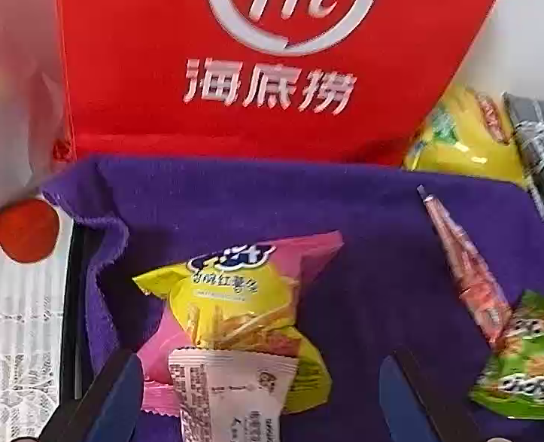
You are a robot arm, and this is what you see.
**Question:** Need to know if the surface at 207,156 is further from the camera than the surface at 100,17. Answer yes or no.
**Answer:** yes

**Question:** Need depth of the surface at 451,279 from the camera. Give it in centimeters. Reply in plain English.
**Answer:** Estimated at 30.0 cm.

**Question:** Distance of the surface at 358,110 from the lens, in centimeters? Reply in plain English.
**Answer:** Somewhere near 27.1 cm.

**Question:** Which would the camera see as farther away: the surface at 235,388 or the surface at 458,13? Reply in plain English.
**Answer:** The surface at 458,13 is further away.

